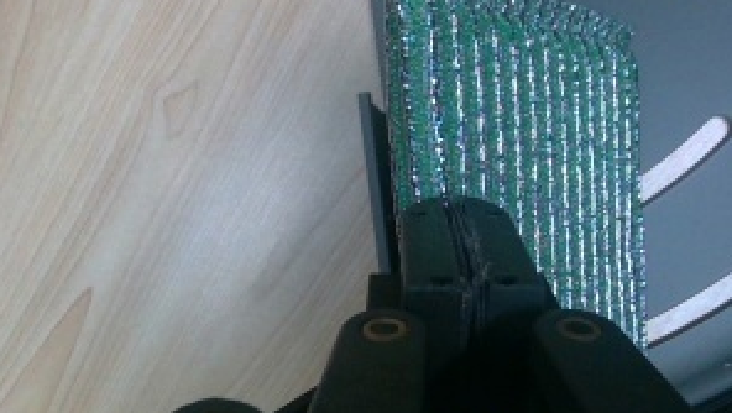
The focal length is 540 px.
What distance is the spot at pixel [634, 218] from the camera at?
15.5 cm.
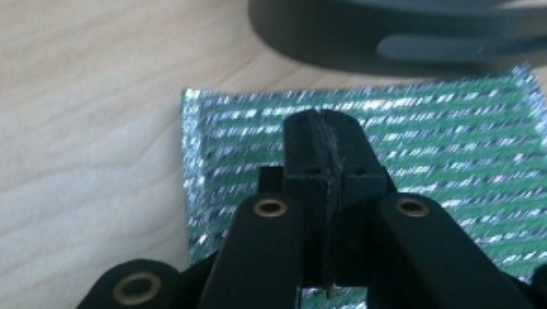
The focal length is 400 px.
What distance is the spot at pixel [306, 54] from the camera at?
15.1 cm.
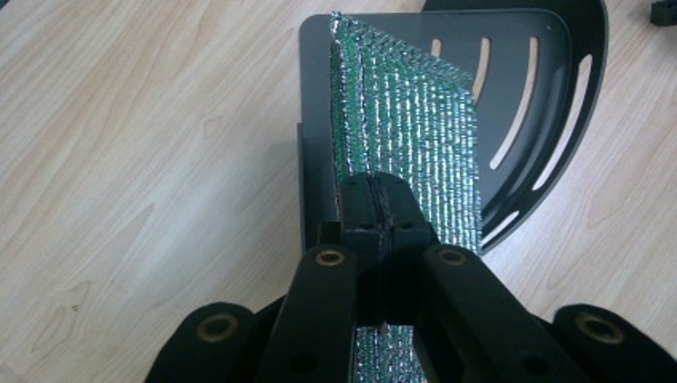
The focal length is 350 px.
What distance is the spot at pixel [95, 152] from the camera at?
26.4 cm.
